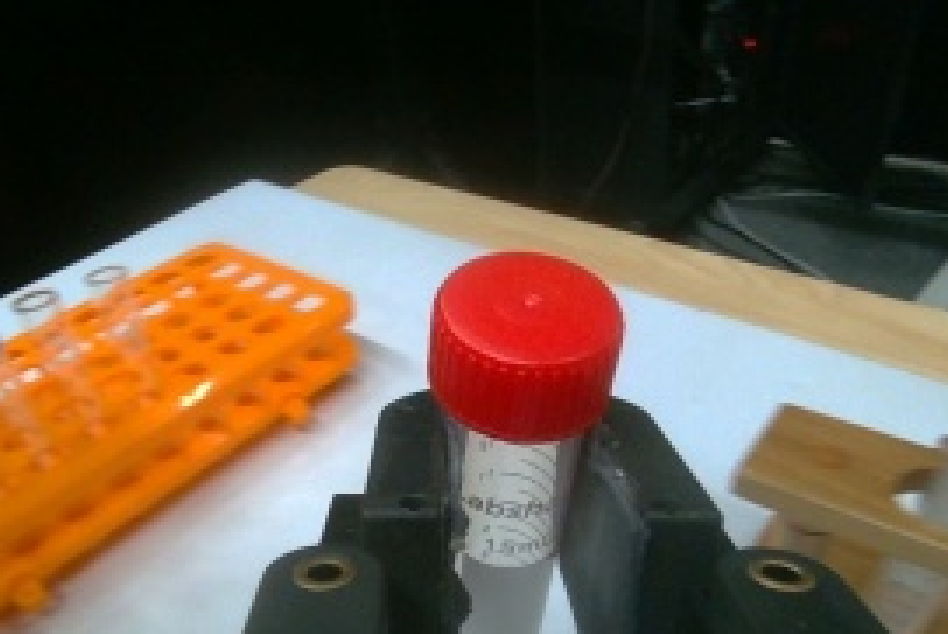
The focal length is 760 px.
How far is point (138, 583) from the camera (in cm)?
30.4
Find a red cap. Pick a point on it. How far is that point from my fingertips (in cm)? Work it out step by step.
Where the fingertips would meet: pixel (492, 474), depth ≈ 11.2 cm
Red cap: pixel (529, 320), depth ≈ 7.1 cm
Ahead = object depth − fingertip depth = 7.1 − 11.2 = -4.1 cm
Right of the fingertips ≈ 0.0 cm
Down from the fingertips ≈ -1.7 cm
Straight-line distance = √(ahead² + right² + down²) = √((-4.1)² + 0.0² + (-1.7)²) = 4.4 cm
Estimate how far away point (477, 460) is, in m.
0.080
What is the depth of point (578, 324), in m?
0.071
